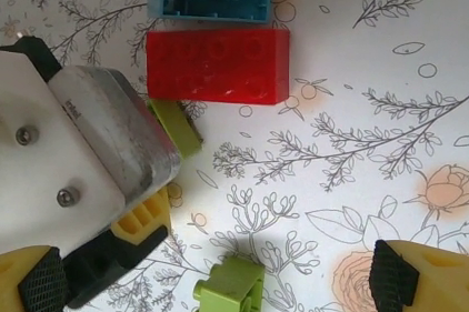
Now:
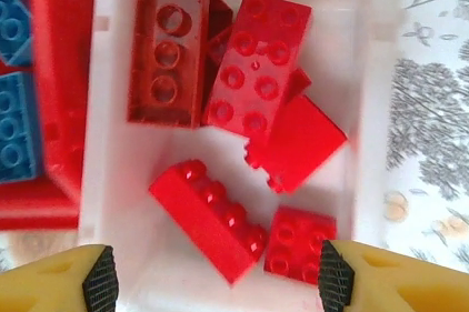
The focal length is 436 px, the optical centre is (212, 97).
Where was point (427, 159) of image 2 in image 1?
out of view
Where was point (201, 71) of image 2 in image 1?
out of view
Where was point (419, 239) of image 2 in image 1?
out of view
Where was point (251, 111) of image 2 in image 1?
out of view
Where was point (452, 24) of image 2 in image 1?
out of view
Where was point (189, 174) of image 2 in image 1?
out of view
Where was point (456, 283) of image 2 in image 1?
on the gripper
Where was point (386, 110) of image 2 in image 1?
out of view
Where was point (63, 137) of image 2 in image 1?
out of view
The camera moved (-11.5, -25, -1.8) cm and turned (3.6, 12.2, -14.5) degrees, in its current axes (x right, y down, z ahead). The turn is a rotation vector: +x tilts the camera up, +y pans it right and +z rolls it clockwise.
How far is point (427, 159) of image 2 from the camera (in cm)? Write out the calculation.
Match in image 1: out of view, so can't triangulate
Estimated depth ≈ 21.9 cm
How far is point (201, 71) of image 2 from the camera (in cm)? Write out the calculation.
Match in image 1: out of view, so can't triangulate
Estimated depth ≈ 18.9 cm
